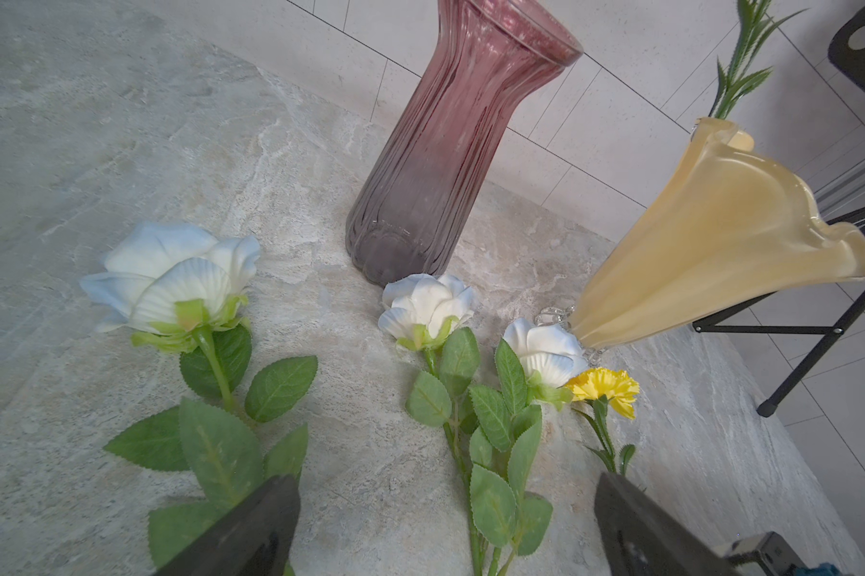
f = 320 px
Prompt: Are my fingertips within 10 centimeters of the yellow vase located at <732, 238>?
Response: no

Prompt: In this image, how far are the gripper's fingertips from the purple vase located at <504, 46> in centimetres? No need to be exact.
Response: approximately 20 centimeters

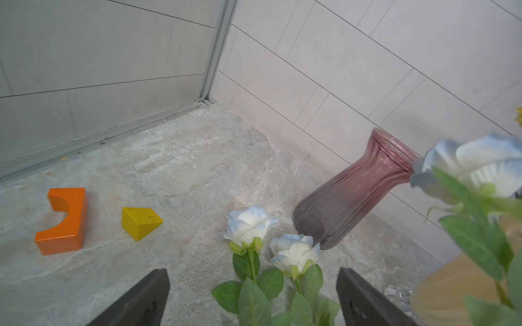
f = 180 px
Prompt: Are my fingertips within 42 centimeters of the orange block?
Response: yes

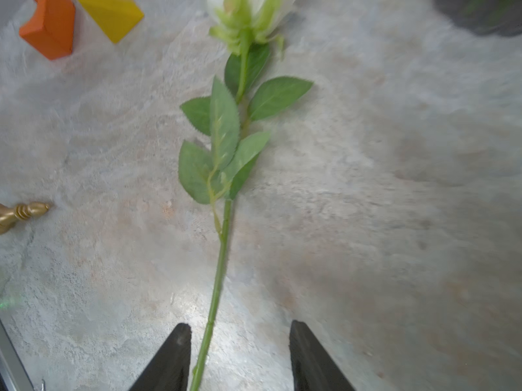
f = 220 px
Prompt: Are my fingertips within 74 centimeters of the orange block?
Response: yes

